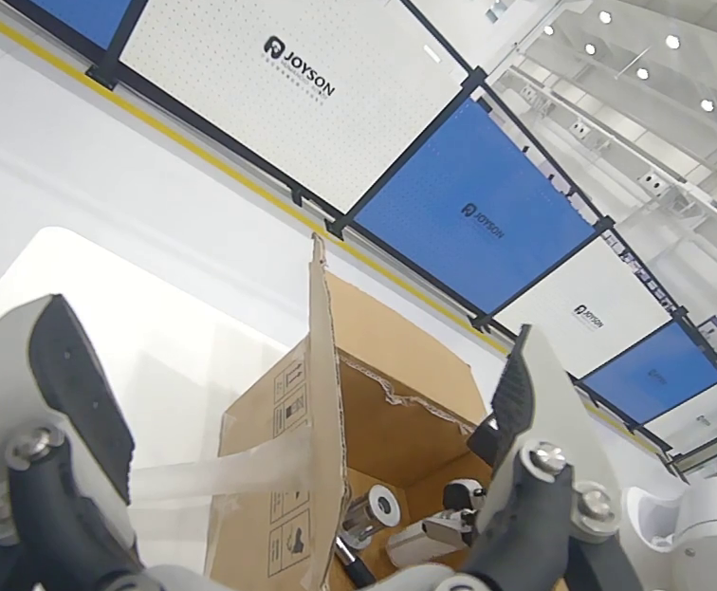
Operator: Which is nearer to us in this shot, point (364,467) or point (255,181)?
Robot: Point (364,467)
Operator: Which is farther away in this picture, point (651,323) or point (646,71)?
Robot: Point (646,71)
Operator: Distance, point (651,323) to point (449,540) (metres)?
Robot: 3.62 m
Operator: What's the distance from my viewpoint to point (631,46) (metres)?
Robot: 6.05 m
Operator: Give me the depth of point (377,85). Use metres.
Robot: 2.24 m
